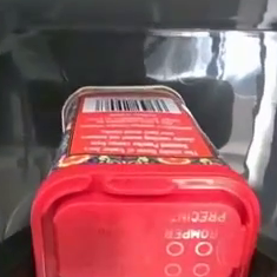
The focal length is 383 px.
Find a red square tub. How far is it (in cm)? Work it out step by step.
Location: (138, 249)
Endpoints: (32, 231), (257, 231)
Span in pixels = 257 - 32 = 225 px
Actual span ~ 4.5 cm
Distance = focal length * actual span / span in pixels = 383 * 4.5 / 225 = 7.7 cm
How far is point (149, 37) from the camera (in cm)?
16.1
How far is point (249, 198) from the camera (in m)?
0.08
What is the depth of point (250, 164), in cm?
18.0
